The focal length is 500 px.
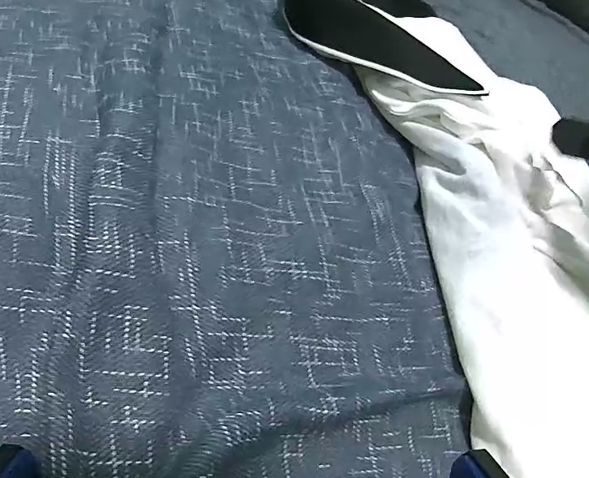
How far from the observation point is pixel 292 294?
173 millimetres

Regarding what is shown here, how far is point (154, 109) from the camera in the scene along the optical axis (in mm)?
192

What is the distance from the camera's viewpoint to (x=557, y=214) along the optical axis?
22.8 cm

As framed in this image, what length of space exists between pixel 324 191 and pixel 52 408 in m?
0.137

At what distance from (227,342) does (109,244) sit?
0.048m

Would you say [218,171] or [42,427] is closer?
[42,427]

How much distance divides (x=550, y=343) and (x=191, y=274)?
0.516ft

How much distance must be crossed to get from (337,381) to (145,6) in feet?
0.675

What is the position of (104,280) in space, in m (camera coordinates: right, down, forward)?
(-0.056, 0.012, 0.142)

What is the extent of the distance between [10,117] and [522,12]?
32.74 inches

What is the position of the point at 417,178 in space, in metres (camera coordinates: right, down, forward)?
(0.061, -0.030, 0.241)

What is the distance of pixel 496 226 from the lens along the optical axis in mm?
214

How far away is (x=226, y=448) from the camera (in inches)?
5.19

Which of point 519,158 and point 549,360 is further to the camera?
point 519,158

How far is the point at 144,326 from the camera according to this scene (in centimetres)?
14.1

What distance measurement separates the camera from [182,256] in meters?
0.161

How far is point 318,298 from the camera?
0.582 ft

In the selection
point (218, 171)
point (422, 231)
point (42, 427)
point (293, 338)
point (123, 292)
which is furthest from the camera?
point (422, 231)

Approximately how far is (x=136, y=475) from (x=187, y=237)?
0.263 ft

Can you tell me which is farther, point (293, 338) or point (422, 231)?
point (422, 231)

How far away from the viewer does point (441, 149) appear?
0.237 metres

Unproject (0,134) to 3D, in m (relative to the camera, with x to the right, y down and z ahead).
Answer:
(-0.101, -0.039, 0.151)

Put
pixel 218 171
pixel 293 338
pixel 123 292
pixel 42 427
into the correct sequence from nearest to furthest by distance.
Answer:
pixel 42 427 < pixel 123 292 < pixel 293 338 < pixel 218 171
